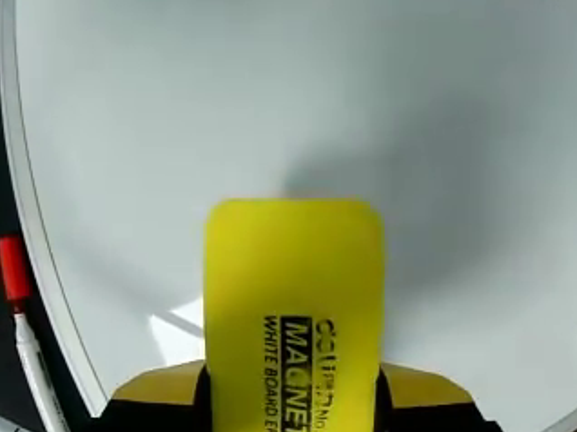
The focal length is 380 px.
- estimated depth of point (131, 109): 18.4 cm
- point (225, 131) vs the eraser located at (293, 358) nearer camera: the eraser located at (293, 358)
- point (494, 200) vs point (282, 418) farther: point (494, 200)
